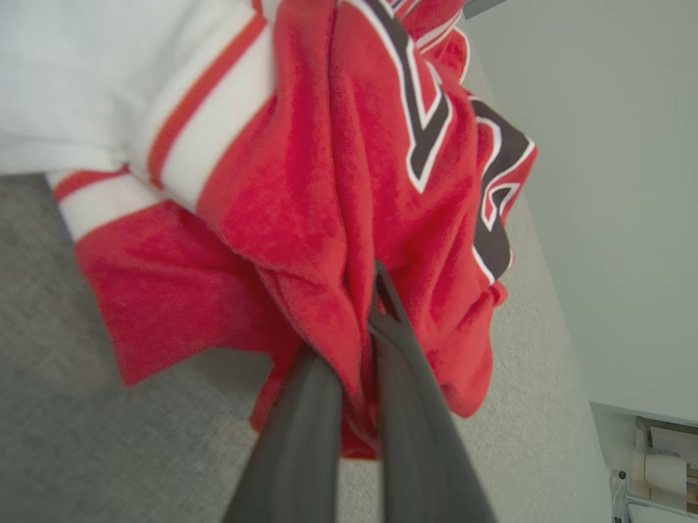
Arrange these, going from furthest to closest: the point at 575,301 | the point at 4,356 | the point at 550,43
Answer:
the point at 575,301, the point at 550,43, the point at 4,356

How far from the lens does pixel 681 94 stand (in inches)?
16.03

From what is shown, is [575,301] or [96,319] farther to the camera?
[575,301]

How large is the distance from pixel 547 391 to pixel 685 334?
22.30 inches

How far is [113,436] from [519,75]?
0.58m

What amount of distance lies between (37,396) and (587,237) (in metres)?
0.71

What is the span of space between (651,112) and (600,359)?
1.775 ft

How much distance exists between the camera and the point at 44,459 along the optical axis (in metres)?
0.07

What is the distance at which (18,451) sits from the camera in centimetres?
7.0

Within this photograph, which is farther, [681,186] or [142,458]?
[681,186]

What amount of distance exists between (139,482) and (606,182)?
25.34 inches

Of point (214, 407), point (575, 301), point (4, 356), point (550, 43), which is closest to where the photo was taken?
point (4, 356)

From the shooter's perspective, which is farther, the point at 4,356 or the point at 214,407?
the point at 214,407

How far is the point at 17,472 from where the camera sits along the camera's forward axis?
7.0 centimetres

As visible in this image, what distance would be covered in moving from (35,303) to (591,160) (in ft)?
2.07

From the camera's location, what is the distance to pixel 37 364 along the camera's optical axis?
0.07 metres

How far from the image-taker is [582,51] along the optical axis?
426 mm

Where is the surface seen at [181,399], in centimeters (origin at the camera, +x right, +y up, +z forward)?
(-4.3, -3.5, 9.0)

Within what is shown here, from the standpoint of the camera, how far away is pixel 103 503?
0.259ft

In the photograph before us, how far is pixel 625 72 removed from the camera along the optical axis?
420mm

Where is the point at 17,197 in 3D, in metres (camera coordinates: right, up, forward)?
(-0.071, 0.014, 0.072)

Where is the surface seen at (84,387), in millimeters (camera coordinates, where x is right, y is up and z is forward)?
(-59, -28, 77)

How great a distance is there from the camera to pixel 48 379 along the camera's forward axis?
2.89 inches
